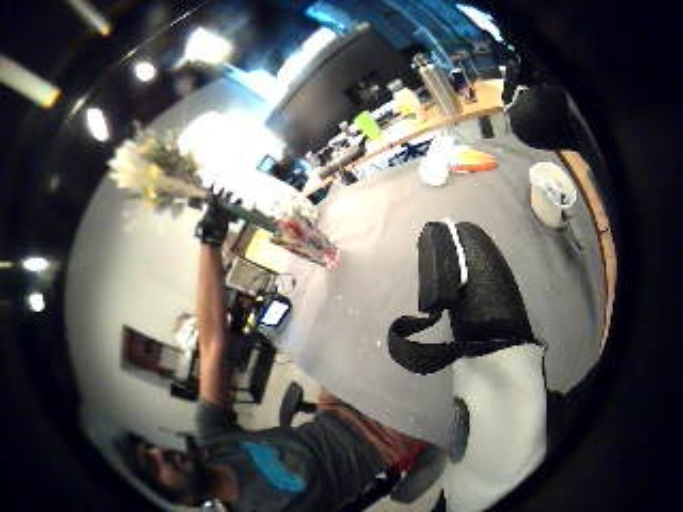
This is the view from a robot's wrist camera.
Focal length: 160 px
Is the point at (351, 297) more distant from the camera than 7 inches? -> Yes.
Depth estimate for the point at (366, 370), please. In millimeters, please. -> The point at (366, 370) sits about 315 millimeters away.
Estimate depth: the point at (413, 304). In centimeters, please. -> 31.0 centimeters from the camera.
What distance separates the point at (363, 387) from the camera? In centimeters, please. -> The point at (363, 387) sits about 29.6 centimeters away.
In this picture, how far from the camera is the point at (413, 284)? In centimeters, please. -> The depth is 33.0 centimeters.
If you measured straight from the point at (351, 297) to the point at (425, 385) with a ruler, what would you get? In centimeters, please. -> Approximately 28.3 centimeters.
